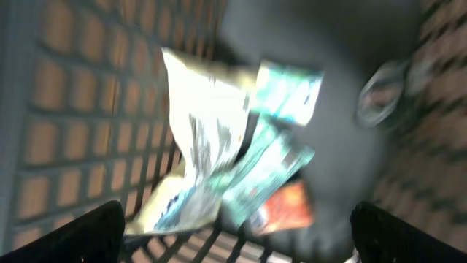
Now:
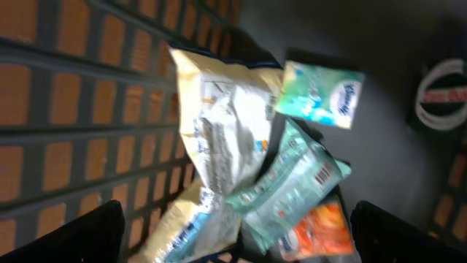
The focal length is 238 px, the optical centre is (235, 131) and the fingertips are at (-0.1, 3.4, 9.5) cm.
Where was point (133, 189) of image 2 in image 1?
[130, 167]
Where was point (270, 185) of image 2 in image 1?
[243, 169]
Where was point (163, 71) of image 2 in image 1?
[157, 73]
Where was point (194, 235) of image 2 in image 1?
[179, 206]
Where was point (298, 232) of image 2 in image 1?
[267, 209]
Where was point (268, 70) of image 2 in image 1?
[245, 72]
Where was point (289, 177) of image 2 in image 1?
[259, 162]
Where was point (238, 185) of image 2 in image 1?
[217, 168]
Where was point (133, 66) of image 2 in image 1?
[133, 69]
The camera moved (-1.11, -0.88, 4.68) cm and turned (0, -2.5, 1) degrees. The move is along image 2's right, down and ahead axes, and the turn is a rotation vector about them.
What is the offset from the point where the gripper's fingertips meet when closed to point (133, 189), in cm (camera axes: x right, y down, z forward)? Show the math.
Match in image 1: (130, 167)
Lens distortion: small
Without the rotation = (130, 167) rotated by (0, 2.5, -1) degrees = (143, 168)
Disparity in y = 168 - 189 = -21 px
Pixels from centre = 168 - 131 = 37 px
Depth = (focal length × move down - pixels from centre × move ahead) / disparity = (238 × (-0.88) - 37 × 4.68) / (-21) = (-209.44 - 173.16) / (-21) = -382.6 / (-21) = 18.2 cm
Right of the camera = (x - centre x) × depth / focal length = (133 - 235) × 18.2 / 238 = -7.8 cm
Down from the camera = (y - centre y) × depth / focal length = (189 - 131) × 18.2 / 238 = 4.4 cm
Offset = (right, down, depth) - fingertips = (-7.8, 4.4, 18.2) - (-0.1, 3.4, 9.5) = (-7.7, 1.0, 8.7) cm
Between the fingers? no
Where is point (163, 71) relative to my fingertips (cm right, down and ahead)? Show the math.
Match in image 1: (157, 73)
Lens distortion: small
Without the rotation = (157, 73) rotated by (0, 2.5, -1) degrees = (167, 75)
Disparity in x = 167 - 163 = 4 px, too small to triangulate
Depth by eye ≈ 18.0 cm
Right of the camera = (x - centre x) × depth / focal length = (163 - 235) × 18.0 / 238 = -5.4 cm
Down from the camera = (y - centre y) × depth / focal length = (71 - 131) × 18.0 / 238 = -4.5 cm
Offset = (right, down, depth) - fingertips = (-5.4, -4.5, 18.0) - (-0.1, 3.4, 9.5) = (-5.3, -7.9, 8.5) cm
Between the fingers? no
